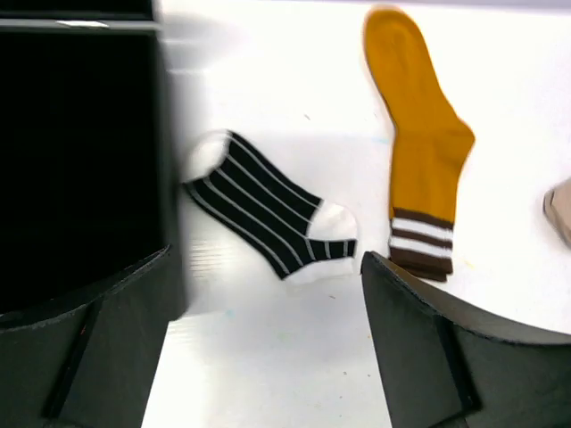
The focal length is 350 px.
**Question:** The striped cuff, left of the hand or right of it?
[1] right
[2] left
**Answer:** [1]

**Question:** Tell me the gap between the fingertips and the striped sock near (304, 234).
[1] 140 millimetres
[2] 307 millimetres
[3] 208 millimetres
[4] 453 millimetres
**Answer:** [3]

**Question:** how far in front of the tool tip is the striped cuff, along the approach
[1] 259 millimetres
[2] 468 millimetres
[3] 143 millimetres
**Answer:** [3]

